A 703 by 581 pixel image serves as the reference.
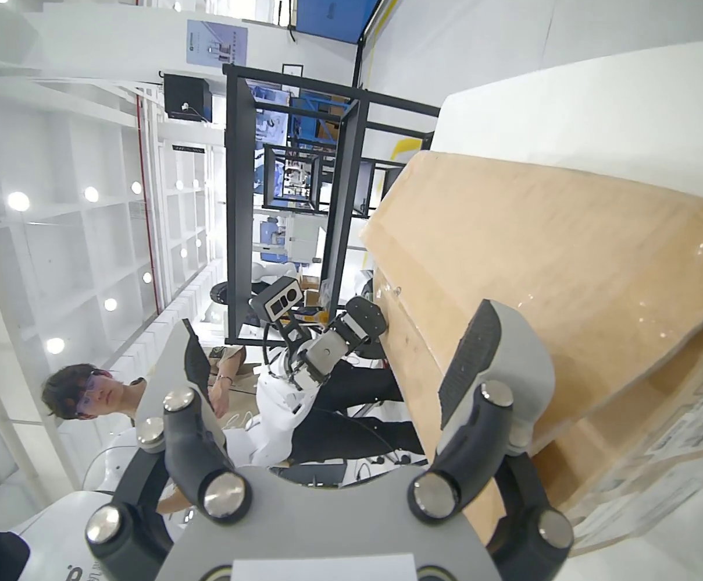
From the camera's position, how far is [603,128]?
0.881 ft

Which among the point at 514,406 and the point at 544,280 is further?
the point at 544,280

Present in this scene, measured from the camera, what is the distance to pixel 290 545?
0.157 ft

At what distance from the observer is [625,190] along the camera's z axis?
4.49 inches

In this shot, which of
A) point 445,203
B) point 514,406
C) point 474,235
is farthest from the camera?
point 445,203

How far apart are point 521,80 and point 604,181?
1.219ft

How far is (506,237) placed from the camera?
0.155m

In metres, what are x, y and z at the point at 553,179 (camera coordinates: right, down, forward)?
(0.100, -0.054, 0.140)

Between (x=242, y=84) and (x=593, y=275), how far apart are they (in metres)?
0.866

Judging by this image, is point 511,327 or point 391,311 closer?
point 511,327

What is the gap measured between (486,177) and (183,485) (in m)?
0.213

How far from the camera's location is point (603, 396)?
9.9 cm

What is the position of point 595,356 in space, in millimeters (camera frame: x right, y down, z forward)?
(91, 25, 106)

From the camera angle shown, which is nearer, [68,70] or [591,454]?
[591,454]

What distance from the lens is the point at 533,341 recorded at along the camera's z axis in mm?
81

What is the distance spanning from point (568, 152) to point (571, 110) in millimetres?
48

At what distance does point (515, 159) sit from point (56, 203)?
5.552 metres

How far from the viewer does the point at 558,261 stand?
12.4cm

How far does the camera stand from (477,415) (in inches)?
2.70

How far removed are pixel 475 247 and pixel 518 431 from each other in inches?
4.84

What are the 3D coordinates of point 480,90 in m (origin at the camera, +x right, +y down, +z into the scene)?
(0.219, -0.340, 0.475)

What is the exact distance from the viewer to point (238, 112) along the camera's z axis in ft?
2.261

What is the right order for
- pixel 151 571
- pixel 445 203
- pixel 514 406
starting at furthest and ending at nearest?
pixel 445 203 → pixel 514 406 → pixel 151 571
